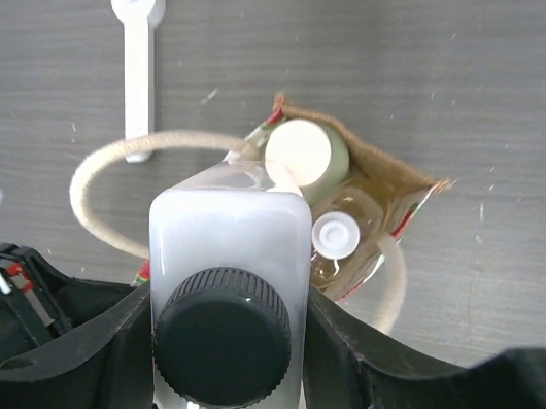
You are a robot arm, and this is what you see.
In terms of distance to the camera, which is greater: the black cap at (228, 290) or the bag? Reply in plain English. That's the bag.
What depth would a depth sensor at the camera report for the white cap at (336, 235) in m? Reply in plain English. It's 0.247 m away.
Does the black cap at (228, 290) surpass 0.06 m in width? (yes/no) no
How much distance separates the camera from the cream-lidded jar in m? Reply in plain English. 0.281 m, roughly.
